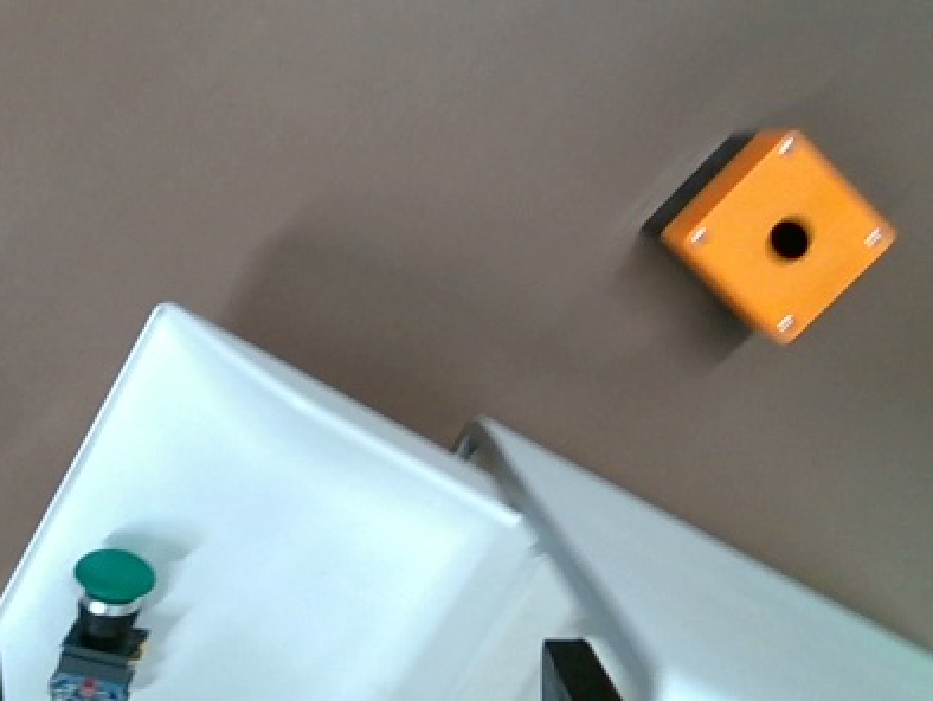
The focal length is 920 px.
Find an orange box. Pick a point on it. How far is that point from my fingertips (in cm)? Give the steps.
Where the fingertips would meet: at (271, 659), depth ≈ 16.4 cm
Orange box: at (770, 226), depth ≈ 44.1 cm
Ahead = object depth - fingertip depth = 44.1 - 16.4 = 27.7 cm
Right of the fingertips ≈ 22.3 cm
Down from the fingertips ≈ -10.8 cm
Distance = sqrt(ahead^2 + right^2 + down^2) = sqrt(27.7^2 + 22.3^2 + (-10.8)^2) = 37.2 cm
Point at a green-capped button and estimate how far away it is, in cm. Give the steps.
Location: (114, 576)
Edges: (74, 576), (155, 576)
Span in the image = 155 - 74 = 81 px
Real span ≈ 3.7 cm
Depth = focal length * real span / span in the image = 920 * 3.7 / 81 = 42.0 cm
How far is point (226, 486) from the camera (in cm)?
44.5
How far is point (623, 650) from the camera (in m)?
0.27
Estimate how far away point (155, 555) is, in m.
0.45
